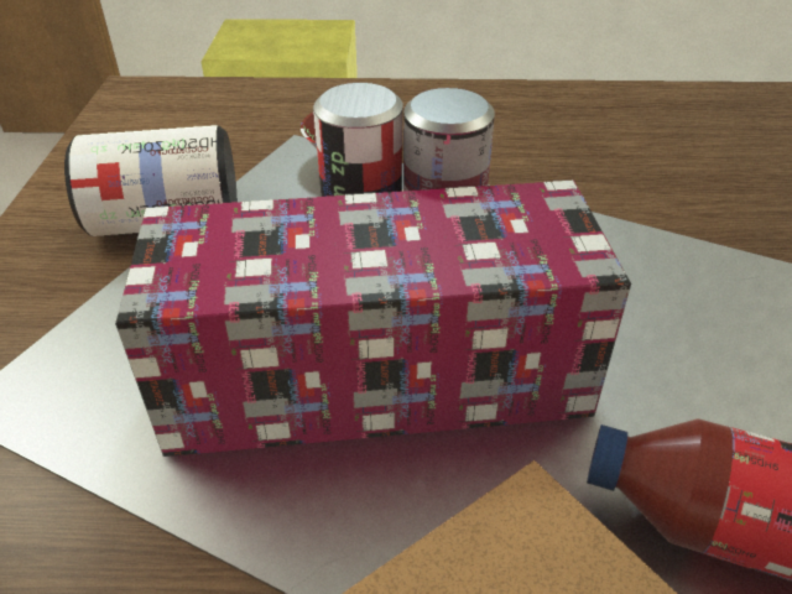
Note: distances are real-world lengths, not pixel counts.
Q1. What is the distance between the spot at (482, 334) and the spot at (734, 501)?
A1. Around 13.4 centimeters.

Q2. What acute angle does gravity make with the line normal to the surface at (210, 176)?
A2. Around 59°.

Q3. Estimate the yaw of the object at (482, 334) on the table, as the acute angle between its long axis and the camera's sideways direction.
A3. Around 6°.

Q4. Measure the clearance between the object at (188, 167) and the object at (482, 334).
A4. Around 9.8 centimeters.

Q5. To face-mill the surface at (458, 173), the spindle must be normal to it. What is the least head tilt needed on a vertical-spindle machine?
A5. Around 90°.

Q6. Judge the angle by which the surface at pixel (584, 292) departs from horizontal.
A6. Around 88°.

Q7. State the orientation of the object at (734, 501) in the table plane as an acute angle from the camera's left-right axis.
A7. Around 21°.

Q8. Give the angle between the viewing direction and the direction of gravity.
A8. Around 49°.

